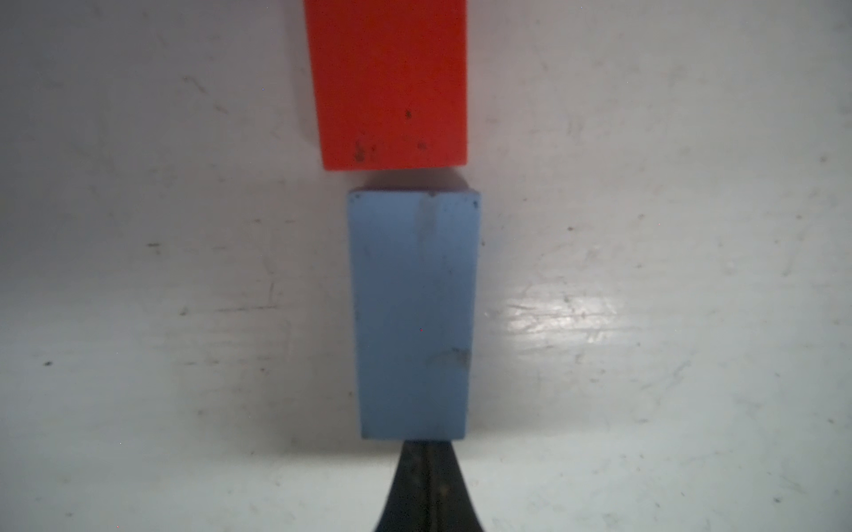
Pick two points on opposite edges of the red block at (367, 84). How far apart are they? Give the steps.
Physical size ≈ 3.0 cm
Endpoints: (313, 85), (466, 83)
Size in the image = √((466 − 313)² + (85 − 83)²) = 153 px
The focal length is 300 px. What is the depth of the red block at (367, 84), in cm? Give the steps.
Distance from the camera = focal length × physical size ÷ size in the image = 300 × 3.0 ÷ 153 = 5.9 cm
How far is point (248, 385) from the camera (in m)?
0.092
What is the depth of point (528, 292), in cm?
8.3
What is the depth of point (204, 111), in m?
0.071
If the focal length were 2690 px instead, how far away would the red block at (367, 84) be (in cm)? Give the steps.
Distance from the camera = focal length × physical size ÷ size in the image = 2690 × 3.0 ÷ 153 = 52.7 cm
